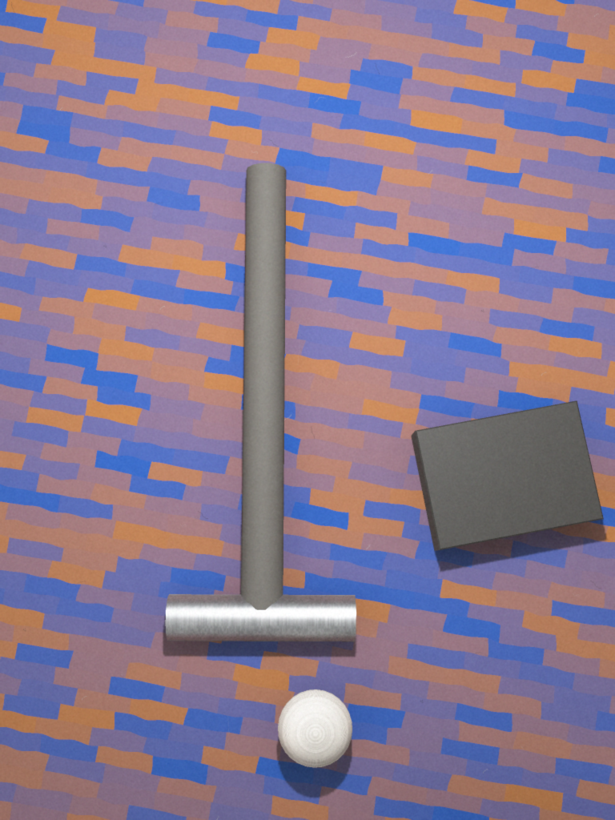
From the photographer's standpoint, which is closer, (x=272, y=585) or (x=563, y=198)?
(x=272, y=585)

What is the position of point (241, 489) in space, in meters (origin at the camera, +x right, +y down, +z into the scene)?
(-0.040, 0.049, 0.650)

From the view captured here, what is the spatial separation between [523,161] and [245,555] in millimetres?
306

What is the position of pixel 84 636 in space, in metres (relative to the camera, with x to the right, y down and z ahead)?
(-0.134, 0.136, 0.638)

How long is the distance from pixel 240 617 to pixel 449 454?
0.155 metres

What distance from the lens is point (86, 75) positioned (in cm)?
68.8

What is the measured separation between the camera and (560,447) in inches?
24.70

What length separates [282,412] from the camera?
638 mm

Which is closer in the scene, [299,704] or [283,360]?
[299,704]

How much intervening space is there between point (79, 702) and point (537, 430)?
1.039 ft

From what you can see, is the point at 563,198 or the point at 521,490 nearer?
the point at 521,490

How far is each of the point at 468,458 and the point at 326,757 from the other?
189 millimetres

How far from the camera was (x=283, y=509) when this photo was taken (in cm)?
63.4

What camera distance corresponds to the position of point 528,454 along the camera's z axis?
0.627 meters

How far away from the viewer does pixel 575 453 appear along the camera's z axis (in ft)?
2.056

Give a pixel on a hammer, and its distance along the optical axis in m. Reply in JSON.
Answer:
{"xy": [263, 460], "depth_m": 0.627}

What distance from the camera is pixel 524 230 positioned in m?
0.674

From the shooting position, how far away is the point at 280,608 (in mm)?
616
